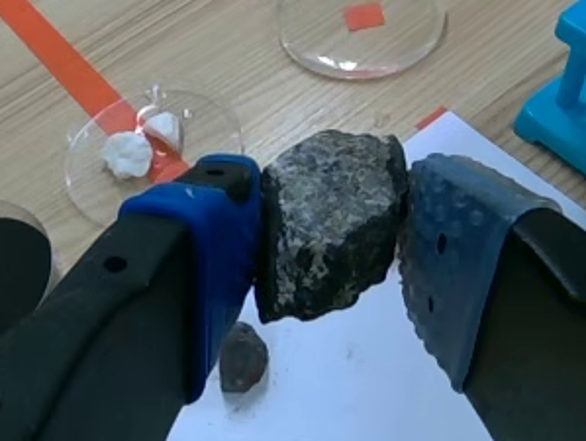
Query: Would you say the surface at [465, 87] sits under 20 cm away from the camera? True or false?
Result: False.
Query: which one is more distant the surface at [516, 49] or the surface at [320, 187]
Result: The surface at [516, 49].
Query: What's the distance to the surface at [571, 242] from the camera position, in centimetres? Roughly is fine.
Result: 11 cm.
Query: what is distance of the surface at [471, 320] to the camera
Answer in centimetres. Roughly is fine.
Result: 12 cm.
